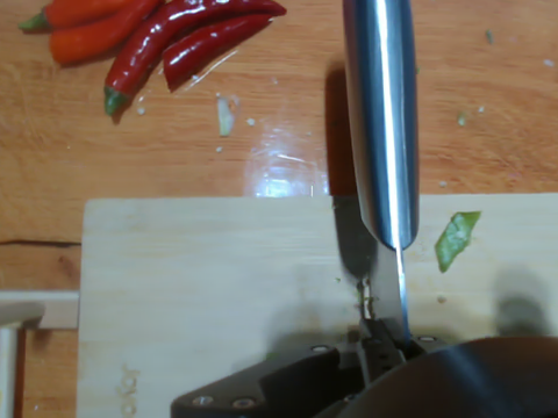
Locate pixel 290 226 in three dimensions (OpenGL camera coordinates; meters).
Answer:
(0.006, -0.009, -0.274)

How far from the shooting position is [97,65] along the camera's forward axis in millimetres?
308

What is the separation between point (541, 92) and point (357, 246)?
141mm

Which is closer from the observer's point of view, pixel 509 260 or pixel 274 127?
pixel 509 260

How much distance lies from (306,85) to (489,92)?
10.5 centimetres

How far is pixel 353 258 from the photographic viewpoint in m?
0.270

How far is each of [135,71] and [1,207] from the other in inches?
4.20

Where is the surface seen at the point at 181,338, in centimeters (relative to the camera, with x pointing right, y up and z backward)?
(-4.9, -6.6, -26.8)

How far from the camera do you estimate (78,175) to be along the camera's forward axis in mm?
300

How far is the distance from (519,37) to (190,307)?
0.239 meters

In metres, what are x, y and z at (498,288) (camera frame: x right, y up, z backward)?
(0.111, -0.040, -0.265)

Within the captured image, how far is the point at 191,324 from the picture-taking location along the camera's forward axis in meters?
0.269

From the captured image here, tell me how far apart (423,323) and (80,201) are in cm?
19.7

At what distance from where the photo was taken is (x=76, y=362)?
0.285 m

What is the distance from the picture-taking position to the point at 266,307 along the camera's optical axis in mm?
269

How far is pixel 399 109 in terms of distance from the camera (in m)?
0.167

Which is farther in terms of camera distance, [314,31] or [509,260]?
[314,31]

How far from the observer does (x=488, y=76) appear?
11.78 inches

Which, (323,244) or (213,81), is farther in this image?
(213,81)

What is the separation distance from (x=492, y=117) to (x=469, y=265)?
0.089 m

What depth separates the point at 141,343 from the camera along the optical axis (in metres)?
0.268
